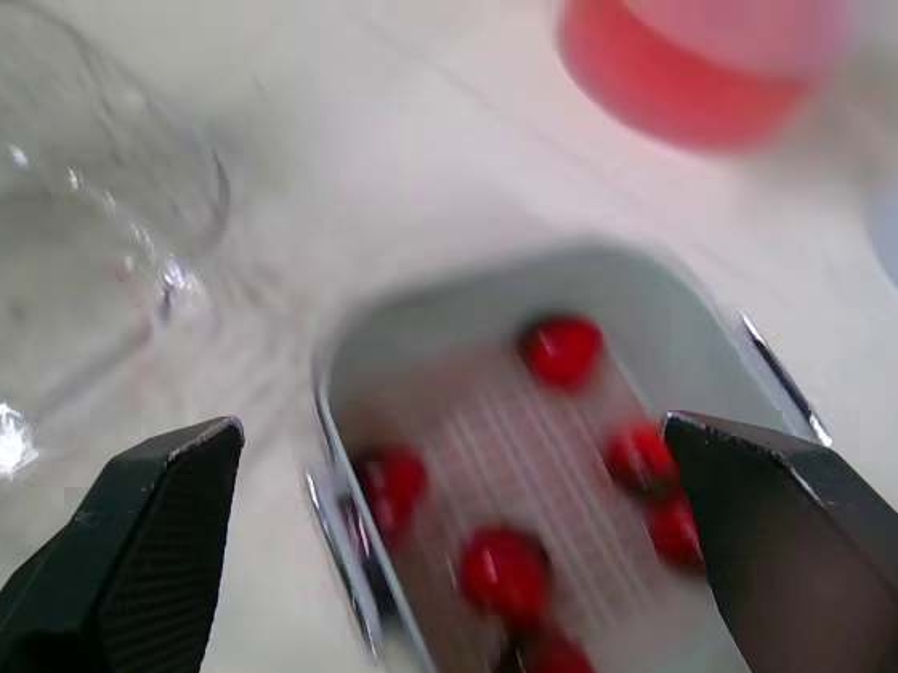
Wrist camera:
Please tell me the depth of the cherries at pixel (507, 569) as seen from the camera.
[A] 0.400 metres
[B] 0.791 metres
[C] 0.203 metres
C

width of the cherries at pixel (507, 569)?
[A] 0.054 metres
[B] 0.032 metres
B

